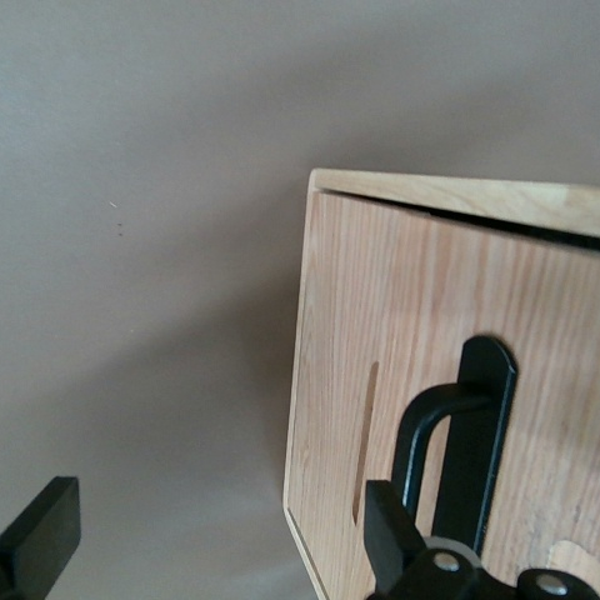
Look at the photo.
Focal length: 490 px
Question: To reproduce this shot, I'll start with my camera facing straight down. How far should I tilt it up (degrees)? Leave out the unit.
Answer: 25

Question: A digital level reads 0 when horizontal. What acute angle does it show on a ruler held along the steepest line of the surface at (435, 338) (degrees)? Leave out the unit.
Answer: 88

